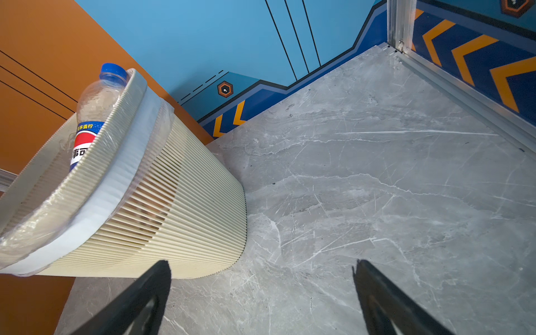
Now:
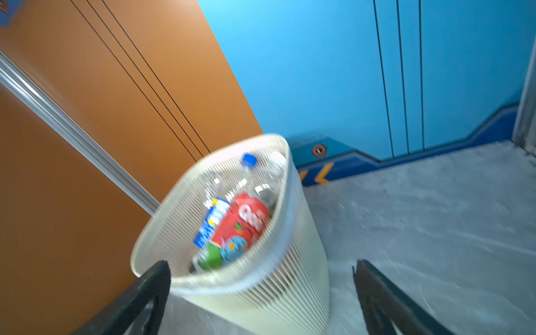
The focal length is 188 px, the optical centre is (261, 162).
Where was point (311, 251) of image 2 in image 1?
[204, 186]
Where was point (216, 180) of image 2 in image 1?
hidden
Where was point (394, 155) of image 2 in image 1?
[296, 78]
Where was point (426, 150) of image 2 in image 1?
[323, 67]
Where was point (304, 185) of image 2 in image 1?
[224, 131]
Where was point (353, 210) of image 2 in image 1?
[265, 141]
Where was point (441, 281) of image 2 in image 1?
[328, 177]
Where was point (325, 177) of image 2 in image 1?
[241, 118]
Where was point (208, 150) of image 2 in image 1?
hidden
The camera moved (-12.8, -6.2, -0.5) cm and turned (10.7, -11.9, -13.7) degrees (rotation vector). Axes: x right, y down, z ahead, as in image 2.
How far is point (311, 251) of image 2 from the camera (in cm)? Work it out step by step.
Same point in image 1: (204, 186)
Lens distortion: small, but non-square pixels can throw off triangulation
Depth ≈ 32.2 cm
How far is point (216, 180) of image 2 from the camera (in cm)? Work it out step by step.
Same point in image 1: hidden, so can't triangulate
Depth ≈ 42.9 cm
